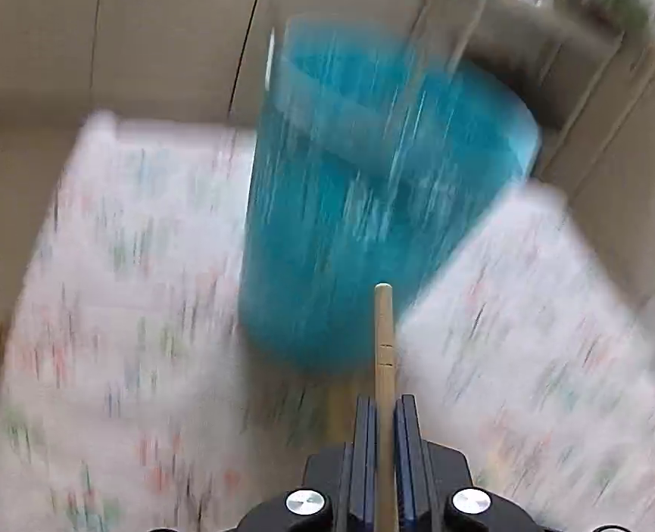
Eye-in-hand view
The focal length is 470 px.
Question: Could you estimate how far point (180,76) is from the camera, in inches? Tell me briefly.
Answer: In camera coordinates, point (180,76) has a depth of 40.2 inches.

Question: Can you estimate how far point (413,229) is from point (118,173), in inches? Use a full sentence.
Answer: The vector from point (118,173) to point (413,229) has a length of 10.0 inches.

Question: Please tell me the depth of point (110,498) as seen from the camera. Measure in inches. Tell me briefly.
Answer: The picture puts point (110,498) at a depth of 7.2 inches.

